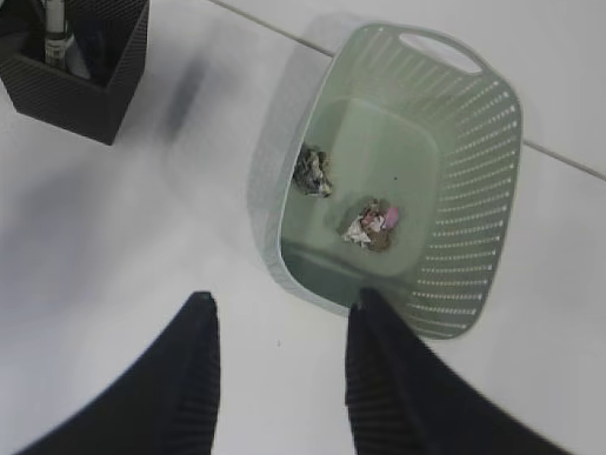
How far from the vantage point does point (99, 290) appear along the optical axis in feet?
1.336

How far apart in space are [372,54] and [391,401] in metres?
0.388

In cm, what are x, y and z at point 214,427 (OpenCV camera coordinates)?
(-1.7, 3.8, 11.4)

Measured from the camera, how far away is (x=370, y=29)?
409 mm

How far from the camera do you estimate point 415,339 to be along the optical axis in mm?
98

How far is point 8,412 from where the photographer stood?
0.380m

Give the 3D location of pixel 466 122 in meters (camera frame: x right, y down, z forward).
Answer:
(0.133, -0.086, 0.472)

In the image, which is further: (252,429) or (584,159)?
(584,159)

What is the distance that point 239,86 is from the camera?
46.5 cm

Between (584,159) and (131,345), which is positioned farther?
(584,159)

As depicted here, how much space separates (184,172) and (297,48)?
14.8cm

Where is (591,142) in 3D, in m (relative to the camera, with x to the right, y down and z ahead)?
(0.271, -0.080, 0.551)

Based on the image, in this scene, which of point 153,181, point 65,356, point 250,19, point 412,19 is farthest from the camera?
point 412,19

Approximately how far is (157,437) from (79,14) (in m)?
0.382

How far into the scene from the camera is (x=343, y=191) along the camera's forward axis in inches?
18.49

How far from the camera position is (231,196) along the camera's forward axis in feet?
1.463

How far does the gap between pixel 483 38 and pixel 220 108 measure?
0.264m

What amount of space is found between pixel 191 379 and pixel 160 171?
1.188ft

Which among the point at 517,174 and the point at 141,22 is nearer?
the point at 141,22

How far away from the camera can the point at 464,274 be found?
1.379ft

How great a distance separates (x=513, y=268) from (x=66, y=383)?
36.1 cm

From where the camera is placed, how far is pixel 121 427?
7.4 centimetres

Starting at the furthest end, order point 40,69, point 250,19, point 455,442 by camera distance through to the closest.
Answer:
point 250,19
point 40,69
point 455,442
